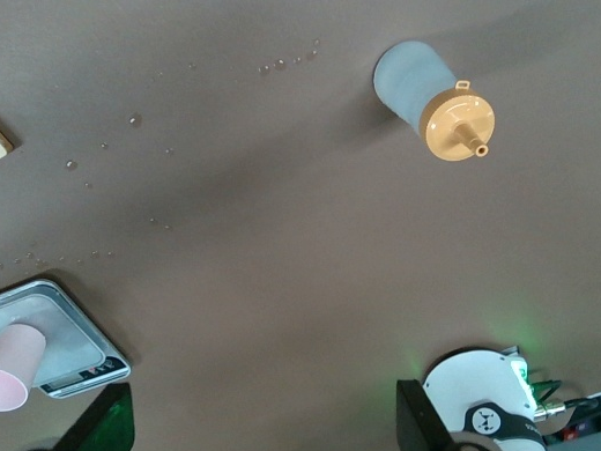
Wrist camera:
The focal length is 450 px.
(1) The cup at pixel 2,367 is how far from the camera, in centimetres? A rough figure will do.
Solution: 51
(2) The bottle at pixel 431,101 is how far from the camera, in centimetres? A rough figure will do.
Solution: 35
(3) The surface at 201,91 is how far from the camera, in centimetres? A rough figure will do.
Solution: 47
